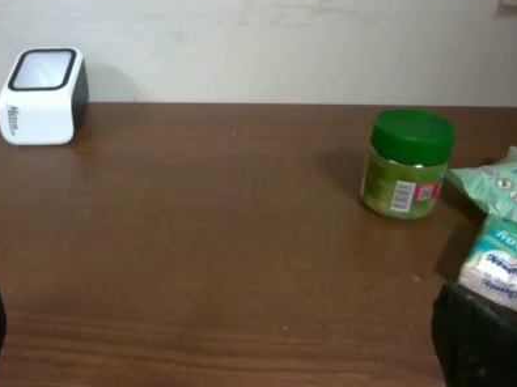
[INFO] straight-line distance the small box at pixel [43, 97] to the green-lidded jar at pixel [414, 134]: 15.8 inches
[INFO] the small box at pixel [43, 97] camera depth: 19.8 inches
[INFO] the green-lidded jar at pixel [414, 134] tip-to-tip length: 3.9 inches
